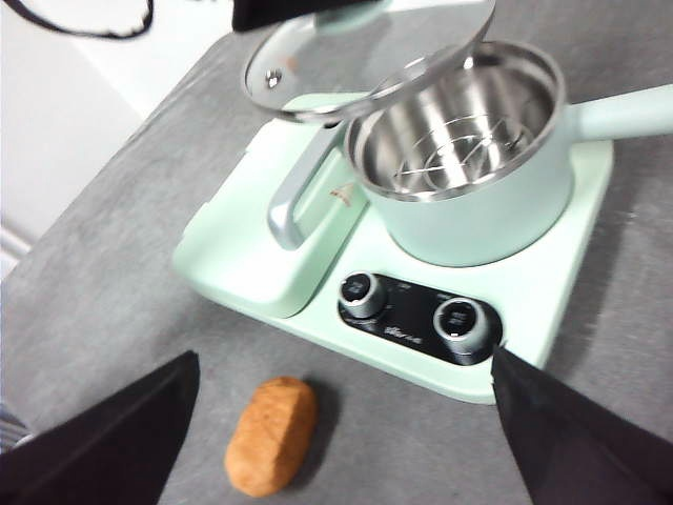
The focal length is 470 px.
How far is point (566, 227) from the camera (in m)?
0.34
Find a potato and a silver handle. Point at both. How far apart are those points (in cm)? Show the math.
Potato: pixel (269, 442), depth ≈ 35.5 cm
Silver handle: pixel (288, 236), depth ≈ 39.3 cm
Offset in the image plane ≈ 15.6 cm
Depth offset = 39.3 - 35.5 = 3.8 cm
Total distance = sqrt(offset in the image plane^2 + depth offset^2) = sqrt(15.6^2 + 3.8^2) = 16.1 cm
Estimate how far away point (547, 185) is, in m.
0.32
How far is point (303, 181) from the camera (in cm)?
39.1
